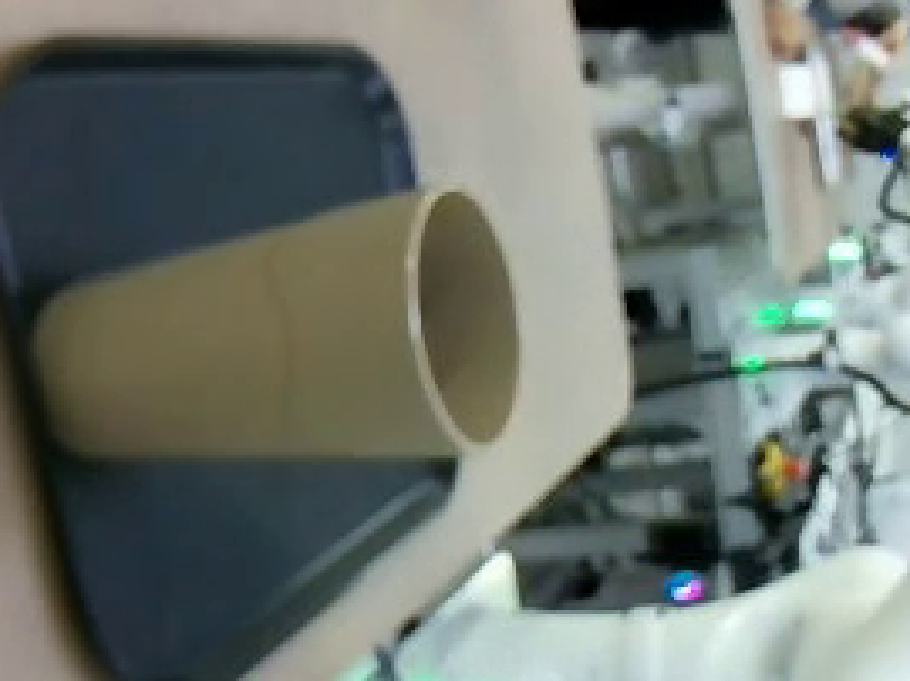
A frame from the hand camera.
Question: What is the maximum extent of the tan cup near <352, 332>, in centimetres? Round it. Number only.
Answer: 17

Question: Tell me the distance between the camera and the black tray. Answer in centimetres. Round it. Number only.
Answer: 48

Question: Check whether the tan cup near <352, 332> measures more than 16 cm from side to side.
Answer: no

